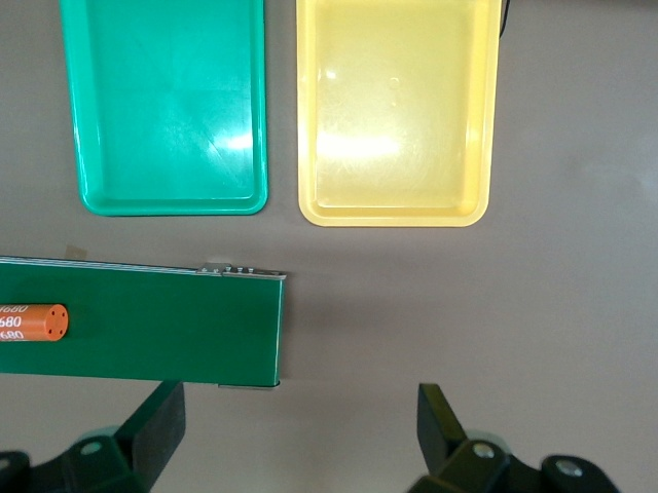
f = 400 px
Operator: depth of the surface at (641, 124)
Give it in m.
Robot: 0.569 m.
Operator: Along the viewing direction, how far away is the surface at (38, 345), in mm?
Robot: 514 mm.
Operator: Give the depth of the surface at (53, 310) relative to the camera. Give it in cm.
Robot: 48.9 cm.
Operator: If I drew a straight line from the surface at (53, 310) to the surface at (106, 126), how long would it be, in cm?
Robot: 25.2 cm.
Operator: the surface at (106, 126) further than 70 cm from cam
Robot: No.
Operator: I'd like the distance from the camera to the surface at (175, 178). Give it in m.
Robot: 0.554 m.
